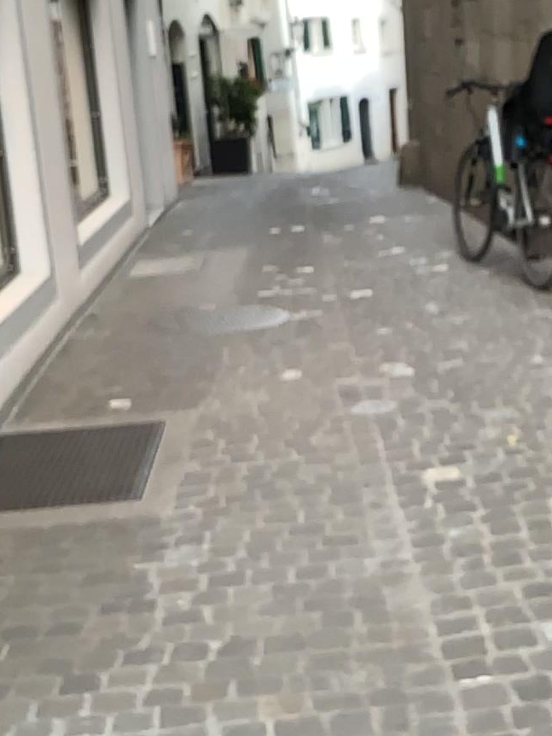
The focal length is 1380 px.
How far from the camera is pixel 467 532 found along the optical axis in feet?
13.0

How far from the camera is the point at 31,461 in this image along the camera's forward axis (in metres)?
5.01

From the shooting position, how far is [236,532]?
13.7 feet

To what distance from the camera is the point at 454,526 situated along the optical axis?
13.2 feet

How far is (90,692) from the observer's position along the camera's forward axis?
3.23 m
